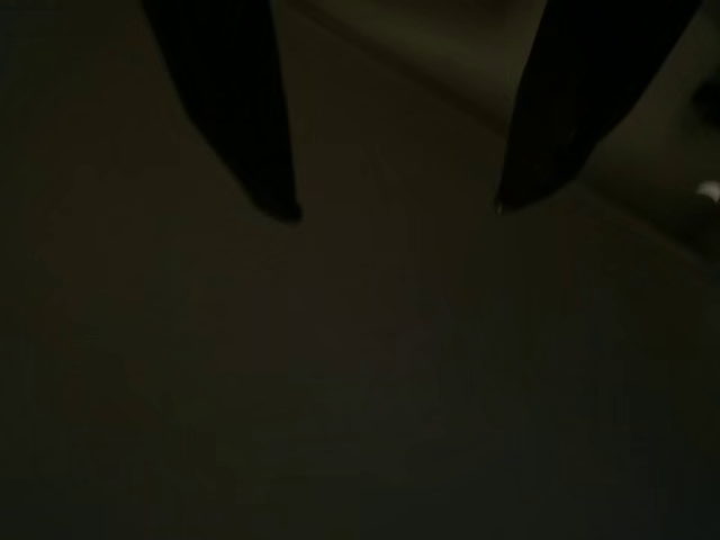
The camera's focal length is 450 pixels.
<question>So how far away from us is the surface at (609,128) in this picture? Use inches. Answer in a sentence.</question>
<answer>The surface at (609,128) has a depth from the camera of 2.7 in.</answer>
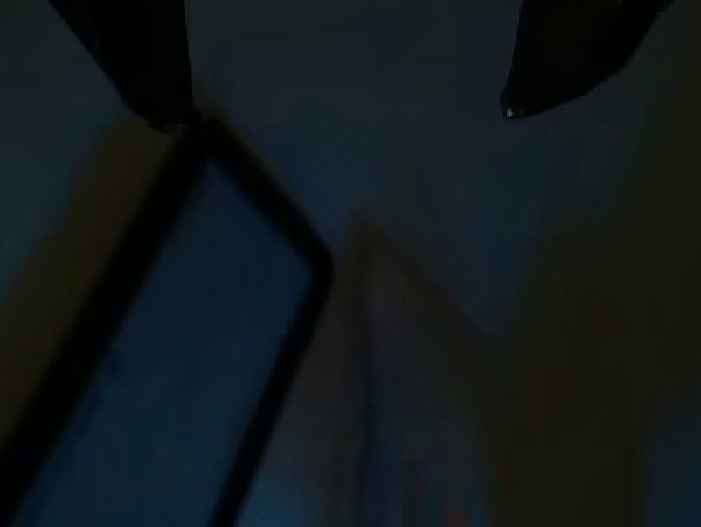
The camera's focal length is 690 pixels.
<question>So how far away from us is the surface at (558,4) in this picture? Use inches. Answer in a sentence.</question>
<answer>The surface at (558,4) has a depth from the camera of 3.4 in.</answer>
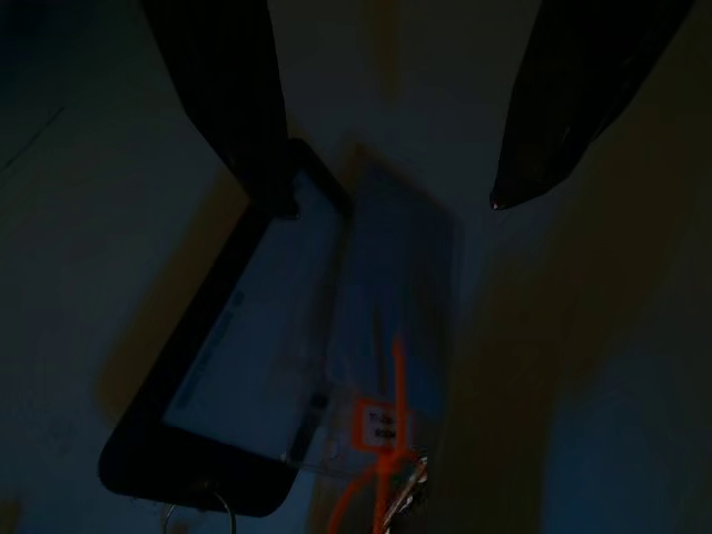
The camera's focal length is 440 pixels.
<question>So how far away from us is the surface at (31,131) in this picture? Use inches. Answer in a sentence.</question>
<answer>The surface at (31,131) has a depth from the camera of 5.2 in.</answer>
